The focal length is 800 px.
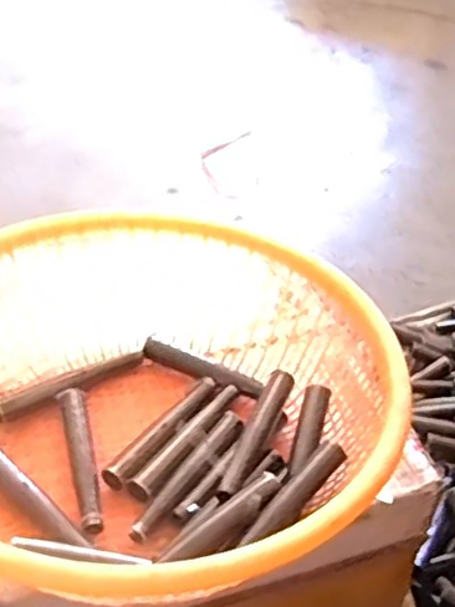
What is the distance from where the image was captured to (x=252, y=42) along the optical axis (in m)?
2.241

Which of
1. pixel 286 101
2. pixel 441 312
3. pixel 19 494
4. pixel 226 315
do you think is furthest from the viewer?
pixel 286 101

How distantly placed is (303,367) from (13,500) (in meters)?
0.283

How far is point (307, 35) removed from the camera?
219.2 cm

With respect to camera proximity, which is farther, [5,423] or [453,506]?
[453,506]

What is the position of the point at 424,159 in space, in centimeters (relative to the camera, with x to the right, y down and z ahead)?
(40.0, -28.5, 167.1)

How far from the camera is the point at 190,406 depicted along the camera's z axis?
2.380 ft

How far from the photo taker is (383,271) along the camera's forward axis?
139.2 centimetres

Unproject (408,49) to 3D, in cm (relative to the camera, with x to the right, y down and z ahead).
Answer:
(46.7, -64.2, 217.0)

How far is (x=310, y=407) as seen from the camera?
68.1 cm

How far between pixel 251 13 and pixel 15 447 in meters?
1.883

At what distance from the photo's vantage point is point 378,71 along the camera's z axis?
186.4 cm

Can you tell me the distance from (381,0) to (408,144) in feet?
2.130

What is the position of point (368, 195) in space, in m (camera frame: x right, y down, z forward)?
(0.266, -0.197, 1.544)

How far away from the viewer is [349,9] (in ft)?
7.173

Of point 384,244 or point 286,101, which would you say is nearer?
point 384,244

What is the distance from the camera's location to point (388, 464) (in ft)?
1.769

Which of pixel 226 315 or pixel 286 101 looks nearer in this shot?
pixel 226 315

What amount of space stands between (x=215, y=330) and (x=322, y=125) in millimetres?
1031

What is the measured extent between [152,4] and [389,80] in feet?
2.758

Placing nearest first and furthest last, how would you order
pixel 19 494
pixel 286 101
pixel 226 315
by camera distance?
1. pixel 19 494
2. pixel 226 315
3. pixel 286 101

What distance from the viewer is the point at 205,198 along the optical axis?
162.5 cm

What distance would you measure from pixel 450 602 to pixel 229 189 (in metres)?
0.983
